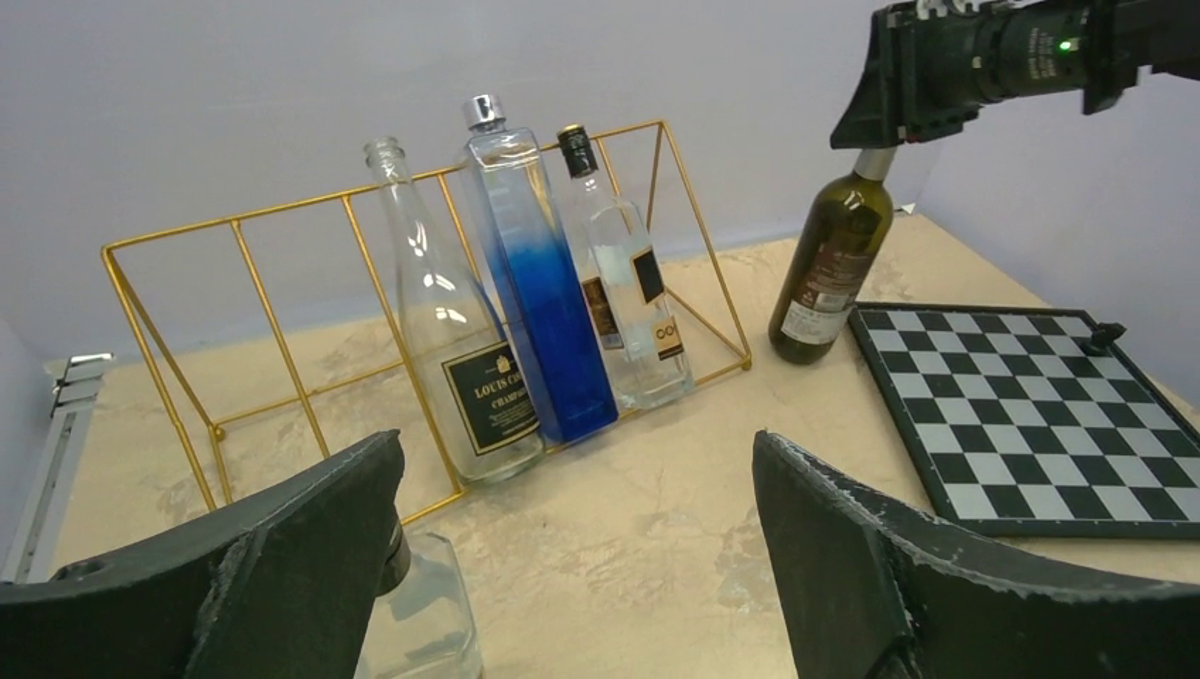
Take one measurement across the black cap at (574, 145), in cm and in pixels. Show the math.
Physical size ≈ 4.9 cm
Edge pixels: (568, 126), (585, 175)
Apparent size = sqrt((585 - 568)^2 + (175 - 126)^2) = 52 px
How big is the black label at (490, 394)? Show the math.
Physical size ≈ 7.8 cm
Edge pixels: (474, 352), (509, 442)
Apparent size = sqrt((509 - 474)^2 + (442 - 352)^2) = 97 px
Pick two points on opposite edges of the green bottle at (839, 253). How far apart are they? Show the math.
Physical size ≈ 7.0 cm
Edge pixels: (801, 237), (869, 266)
Apparent size = sqrt((869 - 801)^2 + (266 - 237)^2) = 74 px
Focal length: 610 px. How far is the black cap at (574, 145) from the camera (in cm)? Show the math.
Distance from the camera = focal length * physical size / apparent size = 610 * 4.9 / 52 = 57.5 cm
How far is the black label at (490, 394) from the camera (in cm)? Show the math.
Distance from the camera = focal length * physical size / apparent size = 610 * 7.8 / 97 = 49.1 cm
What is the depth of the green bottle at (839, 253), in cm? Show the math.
Distance from the camera = focal length * physical size / apparent size = 610 * 7.0 / 74 = 57.7 cm
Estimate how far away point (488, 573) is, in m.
0.489
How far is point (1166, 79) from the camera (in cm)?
66.0
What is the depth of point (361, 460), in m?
0.122
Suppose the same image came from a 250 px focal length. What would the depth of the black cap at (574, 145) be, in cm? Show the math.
Distance from the camera = focal length * physical size / apparent size = 250 * 4.9 / 52 = 23.6 cm
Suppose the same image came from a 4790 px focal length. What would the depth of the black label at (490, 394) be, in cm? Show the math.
Distance from the camera = focal length * physical size / apparent size = 4790 * 7.8 / 97 = 385.2 cm
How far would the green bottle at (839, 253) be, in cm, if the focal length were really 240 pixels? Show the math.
Distance from the camera = focal length * physical size / apparent size = 240 * 7.0 / 74 = 22.7 cm
